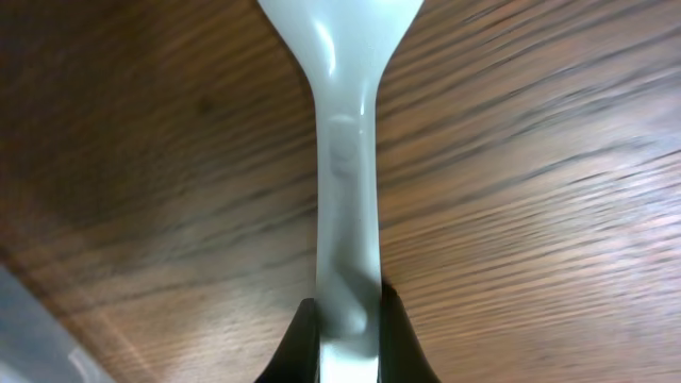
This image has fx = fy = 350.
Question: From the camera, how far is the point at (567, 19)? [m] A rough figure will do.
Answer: approx. 0.06 m

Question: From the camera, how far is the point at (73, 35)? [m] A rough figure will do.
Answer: approx. 0.08 m

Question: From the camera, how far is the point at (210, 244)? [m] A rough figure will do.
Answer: approx. 0.10 m

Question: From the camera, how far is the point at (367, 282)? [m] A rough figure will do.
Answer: approx. 0.09 m

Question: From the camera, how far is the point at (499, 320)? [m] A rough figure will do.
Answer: approx. 0.09 m

